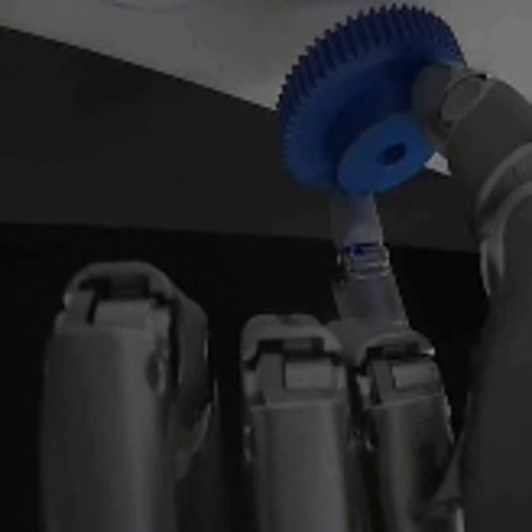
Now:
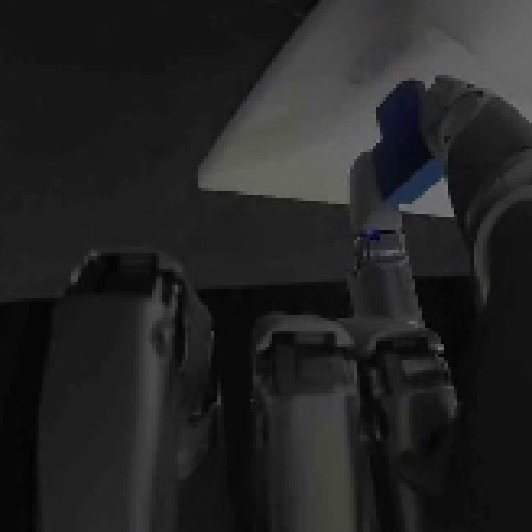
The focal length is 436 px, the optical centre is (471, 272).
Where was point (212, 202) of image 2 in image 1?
out of view
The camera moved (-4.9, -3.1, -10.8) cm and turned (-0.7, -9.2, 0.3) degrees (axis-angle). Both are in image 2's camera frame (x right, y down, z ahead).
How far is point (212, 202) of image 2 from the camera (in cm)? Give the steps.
Match in image 1: out of view, so can't triangulate
Depth by eye ≈ 18.3 cm
